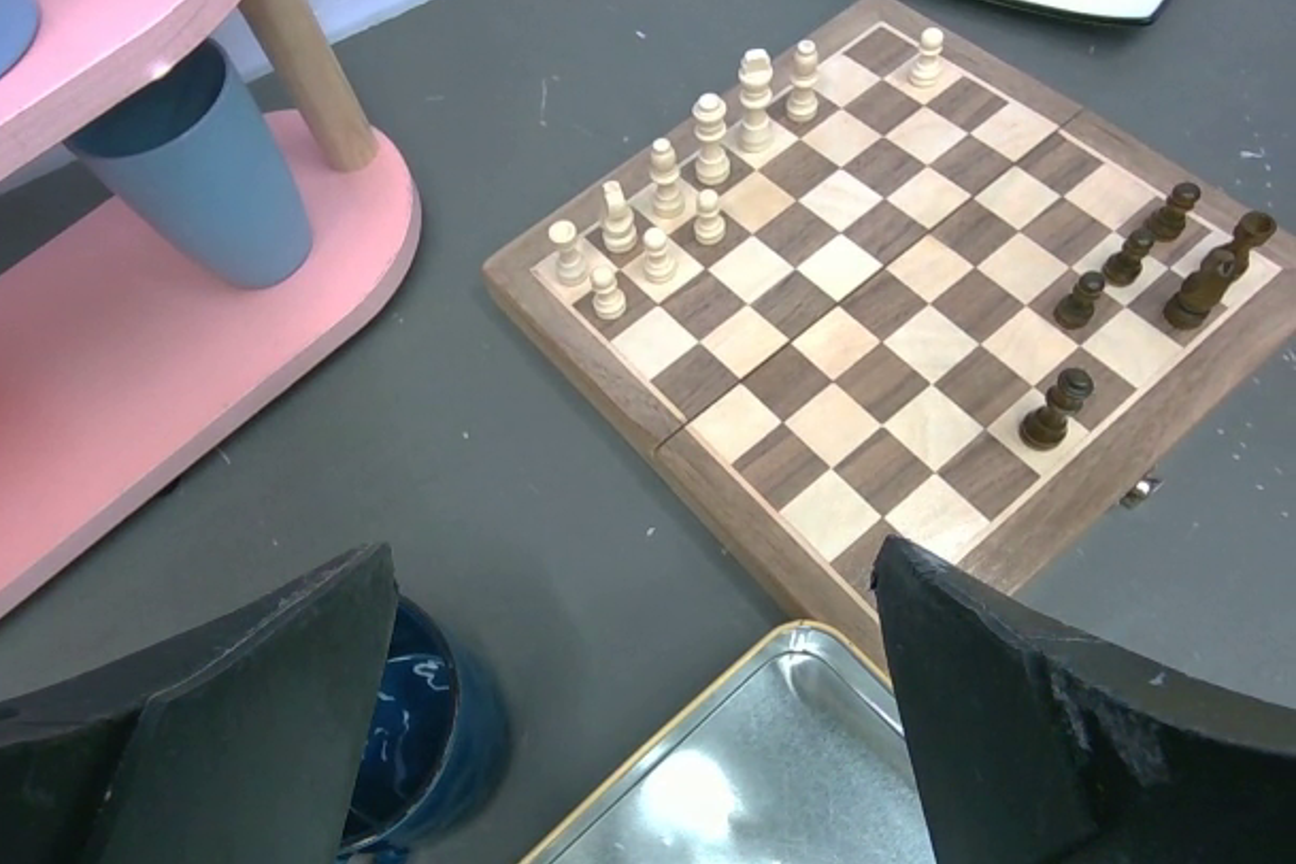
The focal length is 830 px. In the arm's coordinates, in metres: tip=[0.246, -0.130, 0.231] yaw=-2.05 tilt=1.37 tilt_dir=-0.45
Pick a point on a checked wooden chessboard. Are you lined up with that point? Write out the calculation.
Checked wooden chessboard: at (835, 369)
Where the gripper would land, going straight down: (699, 750)
Gap right in the image ≈ 0.067 m
Gap up in the image ≈ 0.160 m
Image right, in the arm's axes = (cos(yaw), sin(yaw)) = (cos(-2.05), sin(-2.05)) = (-0.461, -0.887)
Image up, in the arm's axes = (-sin(yaw), cos(yaw)) = (0.887, -0.461)
Move = gap right * image right + gap up * image up = 0.067 * (-0.461, -0.887) + 0.160 * (0.887, -0.461) = (0.111, -0.133) m
Goal = tip + move = (0.246, -0.130) + (0.111, -0.133) = (0.357, -0.263) m
Distance to move = sqrt(0.111^2 + (-0.133)^2) = 0.173 m
Lined up (within 0.02 m)? 0.173 >= 0.02, so no
